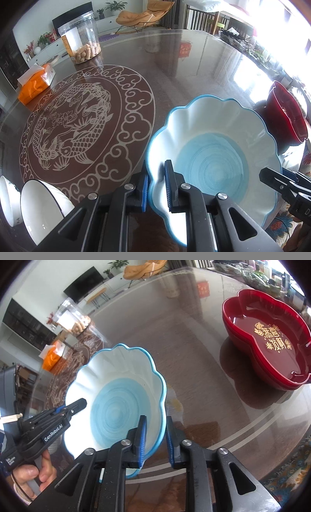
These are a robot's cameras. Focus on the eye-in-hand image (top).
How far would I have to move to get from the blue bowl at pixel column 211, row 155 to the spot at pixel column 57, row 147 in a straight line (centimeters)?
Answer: About 24.4 cm, straight-line.
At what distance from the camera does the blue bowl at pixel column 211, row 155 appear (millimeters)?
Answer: 143 mm or so.
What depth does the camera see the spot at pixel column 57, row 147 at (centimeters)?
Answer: The spot at pixel column 57, row 147 sits about 15.3 cm away.
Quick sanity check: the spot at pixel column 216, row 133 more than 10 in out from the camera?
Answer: No
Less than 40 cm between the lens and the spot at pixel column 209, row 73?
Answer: Yes
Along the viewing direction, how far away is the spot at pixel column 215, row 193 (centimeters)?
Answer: It's roughly 12.5 cm from the lens.
